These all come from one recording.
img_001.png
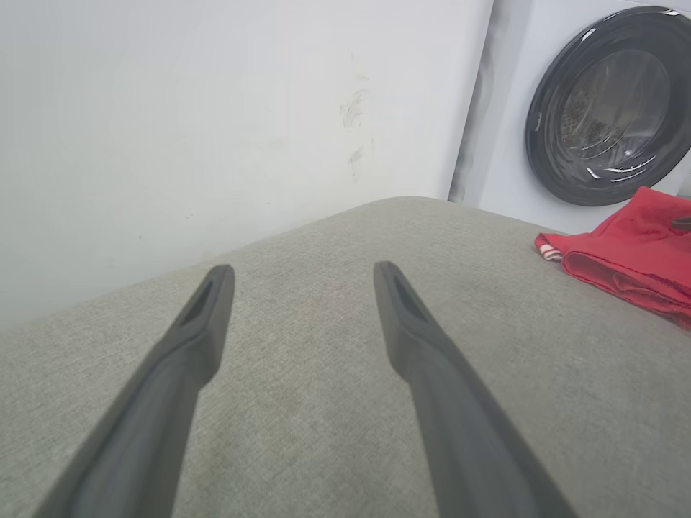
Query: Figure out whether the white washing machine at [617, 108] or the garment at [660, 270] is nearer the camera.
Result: the garment
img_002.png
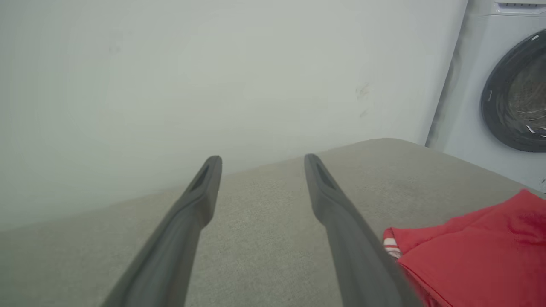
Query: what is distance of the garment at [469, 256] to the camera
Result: 22.9 centimetres
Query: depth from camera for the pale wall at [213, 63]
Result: 50.6 centimetres
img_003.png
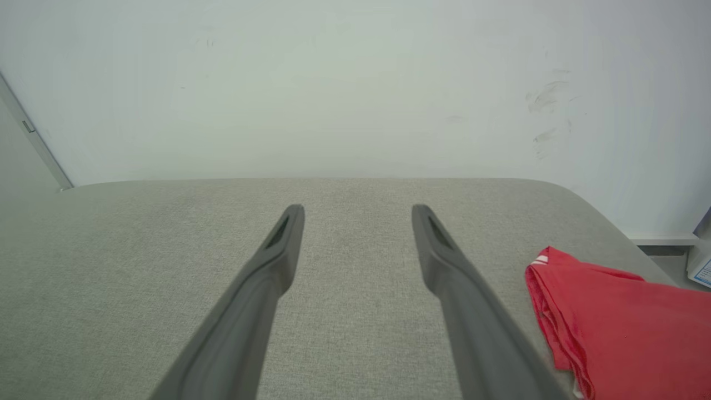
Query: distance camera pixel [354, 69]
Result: 58.6 centimetres
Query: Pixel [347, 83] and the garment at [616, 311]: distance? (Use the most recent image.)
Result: 57.1 centimetres
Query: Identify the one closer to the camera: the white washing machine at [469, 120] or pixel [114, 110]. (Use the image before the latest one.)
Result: pixel [114, 110]
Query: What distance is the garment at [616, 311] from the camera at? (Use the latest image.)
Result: 23.7 centimetres
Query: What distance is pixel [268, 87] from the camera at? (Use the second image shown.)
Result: 59.1 centimetres
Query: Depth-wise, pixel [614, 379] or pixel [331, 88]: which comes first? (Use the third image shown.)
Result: pixel [614, 379]
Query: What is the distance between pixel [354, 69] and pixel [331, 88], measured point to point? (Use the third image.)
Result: 6.4 centimetres
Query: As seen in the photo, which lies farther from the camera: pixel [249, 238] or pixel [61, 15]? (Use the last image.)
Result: pixel [61, 15]
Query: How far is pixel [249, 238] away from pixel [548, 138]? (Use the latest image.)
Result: 66.7 centimetres
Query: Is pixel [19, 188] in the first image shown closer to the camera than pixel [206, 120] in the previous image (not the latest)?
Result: yes
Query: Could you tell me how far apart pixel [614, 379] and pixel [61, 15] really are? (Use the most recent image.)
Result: 112.6 centimetres
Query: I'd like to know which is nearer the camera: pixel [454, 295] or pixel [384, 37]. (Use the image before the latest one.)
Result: pixel [454, 295]
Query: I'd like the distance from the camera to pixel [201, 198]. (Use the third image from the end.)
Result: 48.1 centimetres
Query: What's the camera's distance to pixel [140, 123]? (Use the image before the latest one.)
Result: 48.0 centimetres
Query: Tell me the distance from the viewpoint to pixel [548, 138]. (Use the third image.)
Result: 61.6 centimetres
